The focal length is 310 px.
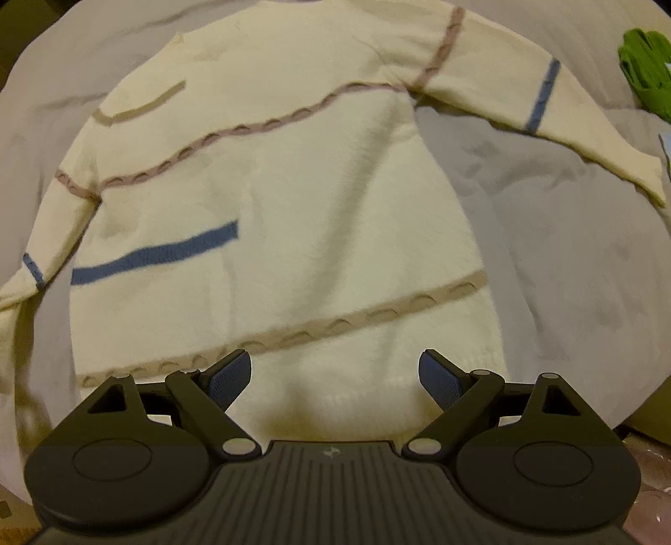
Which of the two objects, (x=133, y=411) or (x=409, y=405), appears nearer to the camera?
(x=133, y=411)

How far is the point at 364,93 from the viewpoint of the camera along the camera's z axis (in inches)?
11.42

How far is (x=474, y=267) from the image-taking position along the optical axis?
0.258m

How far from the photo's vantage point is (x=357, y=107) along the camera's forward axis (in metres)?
0.289

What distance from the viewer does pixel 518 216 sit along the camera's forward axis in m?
0.270

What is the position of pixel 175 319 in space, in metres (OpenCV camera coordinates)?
(-0.147, 0.030, 0.269)

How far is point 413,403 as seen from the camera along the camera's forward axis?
0.242 m

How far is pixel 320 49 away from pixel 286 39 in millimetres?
56

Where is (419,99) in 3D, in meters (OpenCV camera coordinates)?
(0.100, -0.211, 0.290)

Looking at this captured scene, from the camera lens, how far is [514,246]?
0.265m

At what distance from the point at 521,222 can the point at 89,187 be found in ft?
1.735

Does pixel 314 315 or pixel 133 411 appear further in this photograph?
pixel 314 315

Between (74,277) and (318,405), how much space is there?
0.324m

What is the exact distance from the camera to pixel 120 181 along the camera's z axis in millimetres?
305

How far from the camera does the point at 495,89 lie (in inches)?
10.72

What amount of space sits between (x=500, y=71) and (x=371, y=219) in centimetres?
26.1

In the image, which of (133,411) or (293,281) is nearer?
(133,411)

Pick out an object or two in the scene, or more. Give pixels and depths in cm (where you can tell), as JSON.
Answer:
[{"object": "cream sweater", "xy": [273, 218], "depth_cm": 27.9}, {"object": "grey sheet", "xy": [566, 260], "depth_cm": 25.8}, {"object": "green garment", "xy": [646, 71]}]
